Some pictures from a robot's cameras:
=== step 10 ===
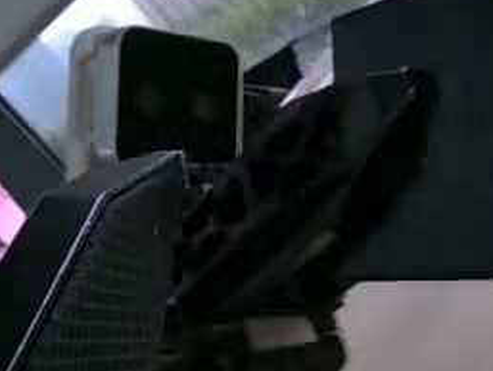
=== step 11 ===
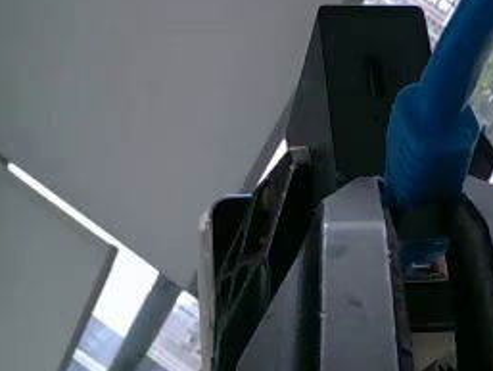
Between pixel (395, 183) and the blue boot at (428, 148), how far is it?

9 mm.

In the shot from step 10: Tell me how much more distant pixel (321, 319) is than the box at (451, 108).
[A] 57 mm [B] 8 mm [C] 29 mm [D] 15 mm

A

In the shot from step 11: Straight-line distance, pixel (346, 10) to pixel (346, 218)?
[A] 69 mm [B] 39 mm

A

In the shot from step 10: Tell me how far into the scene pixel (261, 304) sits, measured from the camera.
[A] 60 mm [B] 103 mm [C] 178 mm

C

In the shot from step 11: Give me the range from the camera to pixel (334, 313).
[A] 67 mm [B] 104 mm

A

